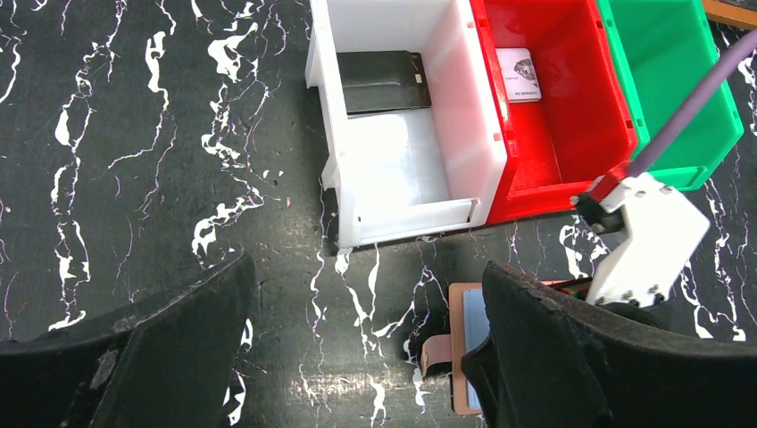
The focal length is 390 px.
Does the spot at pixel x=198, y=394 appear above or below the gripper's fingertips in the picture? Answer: In the picture, the spot at pixel x=198, y=394 is below the gripper's fingertips.
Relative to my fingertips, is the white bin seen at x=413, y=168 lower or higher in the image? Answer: The white bin seen at x=413, y=168 is higher in the image.
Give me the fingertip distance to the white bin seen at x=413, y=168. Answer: 200 millimetres away.
